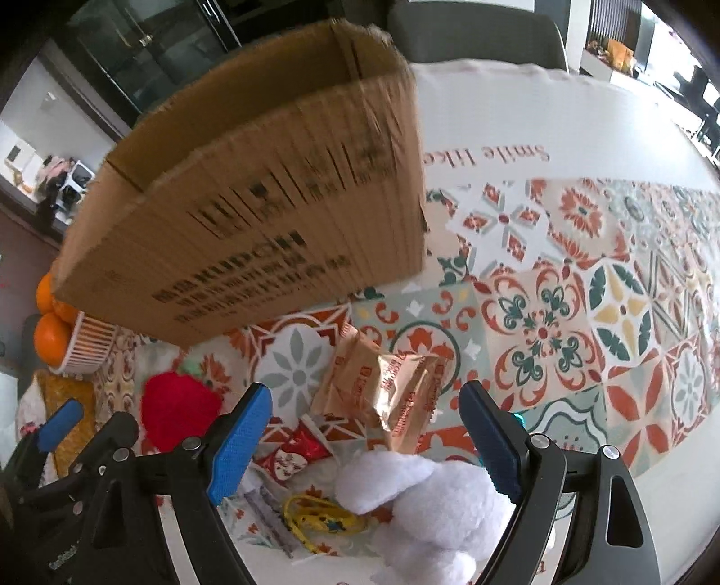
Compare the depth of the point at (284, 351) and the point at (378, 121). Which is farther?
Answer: Looks like the point at (284, 351).
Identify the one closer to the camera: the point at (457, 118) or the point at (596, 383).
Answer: I'd say the point at (596, 383).
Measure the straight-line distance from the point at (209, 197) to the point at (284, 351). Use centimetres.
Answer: ~14.4cm
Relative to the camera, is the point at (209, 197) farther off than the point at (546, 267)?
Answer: No.
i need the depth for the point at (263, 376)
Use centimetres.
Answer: Around 20.6cm.
